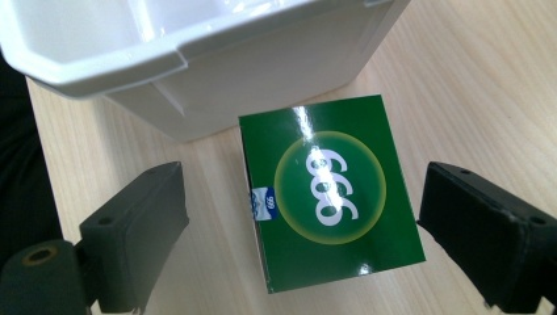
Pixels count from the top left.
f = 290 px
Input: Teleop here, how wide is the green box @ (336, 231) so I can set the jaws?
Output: Close to 7 cm.
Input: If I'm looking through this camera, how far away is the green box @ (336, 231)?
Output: The green box @ (336, 231) sits about 13 cm away.
